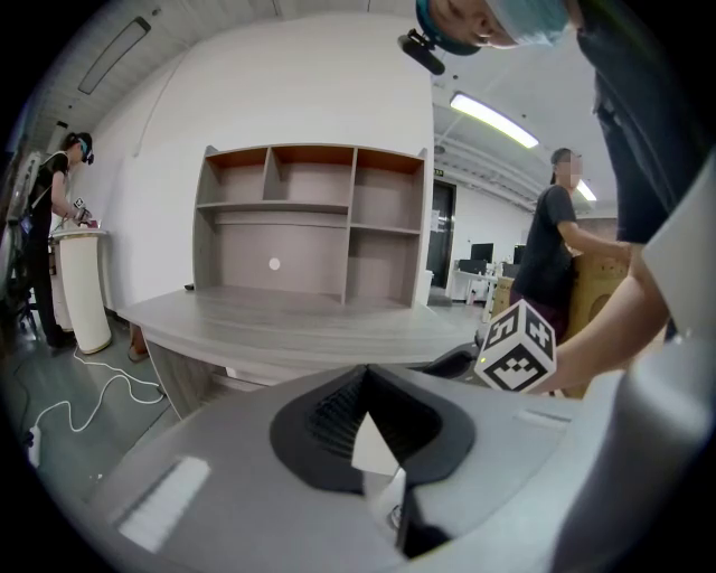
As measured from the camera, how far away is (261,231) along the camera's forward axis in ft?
2.053

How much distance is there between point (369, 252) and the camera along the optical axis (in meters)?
0.680

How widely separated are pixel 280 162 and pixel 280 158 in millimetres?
19

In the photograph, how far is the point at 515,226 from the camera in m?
3.236

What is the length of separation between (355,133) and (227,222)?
673mm

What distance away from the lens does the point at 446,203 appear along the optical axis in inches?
127.44

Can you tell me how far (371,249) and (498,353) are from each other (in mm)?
587

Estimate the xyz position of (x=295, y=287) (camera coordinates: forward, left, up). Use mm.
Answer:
(686, 277, -10)

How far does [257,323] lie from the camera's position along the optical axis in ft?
1.184

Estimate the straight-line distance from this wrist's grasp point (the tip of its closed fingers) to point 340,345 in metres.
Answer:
0.226

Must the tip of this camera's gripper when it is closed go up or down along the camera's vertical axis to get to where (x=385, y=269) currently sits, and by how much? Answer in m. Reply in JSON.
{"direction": "up", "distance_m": 0.119}

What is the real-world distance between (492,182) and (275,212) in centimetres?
437.6

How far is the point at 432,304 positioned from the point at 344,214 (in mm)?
3039

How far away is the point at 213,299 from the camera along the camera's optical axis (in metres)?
0.467

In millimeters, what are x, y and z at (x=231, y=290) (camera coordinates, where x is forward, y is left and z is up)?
(589, 532, -24)

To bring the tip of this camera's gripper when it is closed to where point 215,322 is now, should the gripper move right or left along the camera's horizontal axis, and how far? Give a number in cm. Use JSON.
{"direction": "left", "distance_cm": 35.8}

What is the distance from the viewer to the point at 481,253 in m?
2.672

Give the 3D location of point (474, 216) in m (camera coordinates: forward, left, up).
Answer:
(3.195, -2.524, 1.519)

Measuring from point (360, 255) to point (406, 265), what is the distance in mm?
190

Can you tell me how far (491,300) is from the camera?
2438 millimetres

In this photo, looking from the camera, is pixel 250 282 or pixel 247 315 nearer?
pixel 247 315

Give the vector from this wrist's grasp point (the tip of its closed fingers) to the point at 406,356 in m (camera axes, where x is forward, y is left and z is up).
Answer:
(0.186, -0.077, -0.081)

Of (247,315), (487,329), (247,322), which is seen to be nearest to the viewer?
(487,329)

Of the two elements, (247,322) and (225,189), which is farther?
(225,189)

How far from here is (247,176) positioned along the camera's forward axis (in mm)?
574

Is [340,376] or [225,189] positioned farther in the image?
[225,189]

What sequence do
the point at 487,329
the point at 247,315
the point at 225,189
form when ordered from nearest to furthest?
1. the point at 487,329
2. the point at 247,315
3. the point at 225,189
